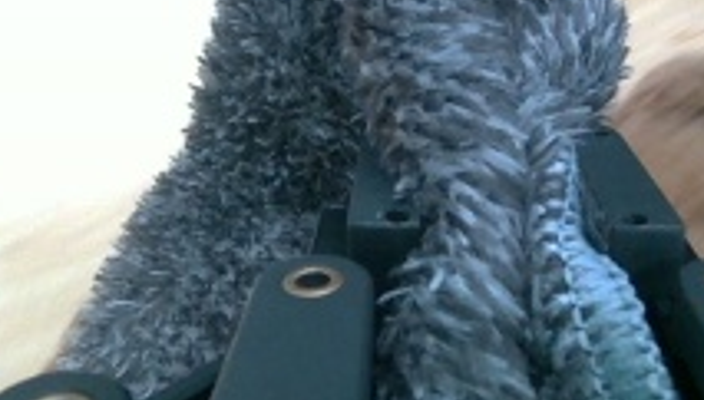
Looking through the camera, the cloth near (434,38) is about ten centimetres away.
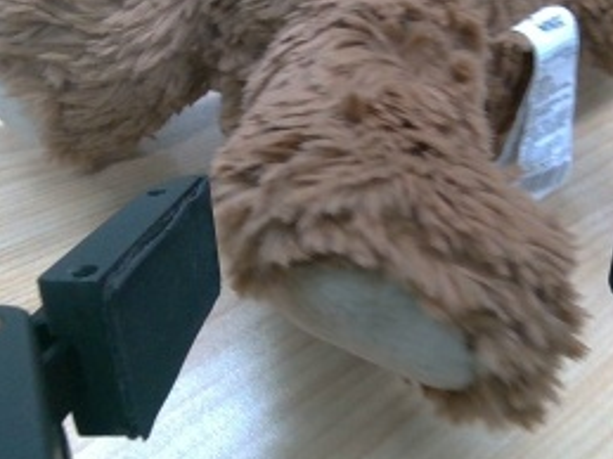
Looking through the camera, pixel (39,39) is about sixteen centimetres away.
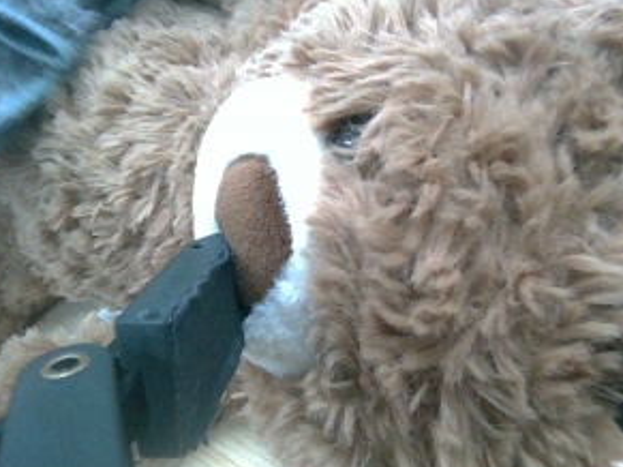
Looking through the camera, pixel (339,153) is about eight centimetres away.
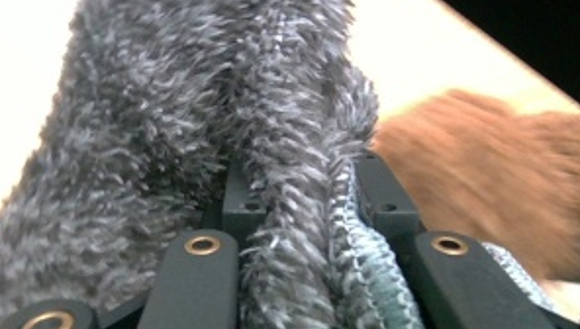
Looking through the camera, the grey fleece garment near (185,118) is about eleven centimetres away.
